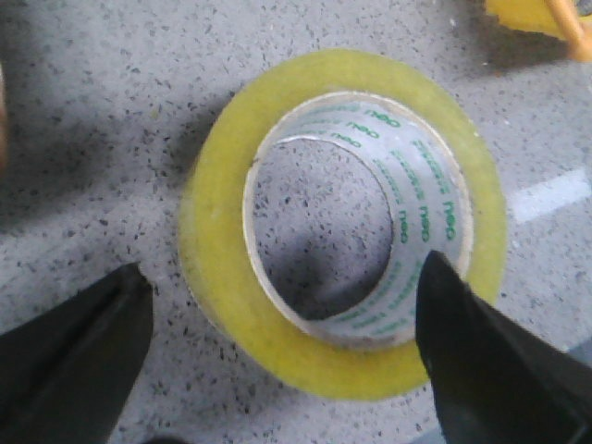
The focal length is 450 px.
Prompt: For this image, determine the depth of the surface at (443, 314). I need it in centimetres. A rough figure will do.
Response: around 10 cm

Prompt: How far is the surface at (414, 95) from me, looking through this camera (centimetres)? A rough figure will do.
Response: around 16 cm

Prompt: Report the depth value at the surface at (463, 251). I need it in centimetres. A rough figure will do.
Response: around 15 cm

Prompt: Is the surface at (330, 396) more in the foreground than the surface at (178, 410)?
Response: yes

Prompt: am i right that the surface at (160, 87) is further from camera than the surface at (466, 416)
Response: yes

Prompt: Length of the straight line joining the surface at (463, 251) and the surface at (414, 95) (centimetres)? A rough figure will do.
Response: around 6 cm

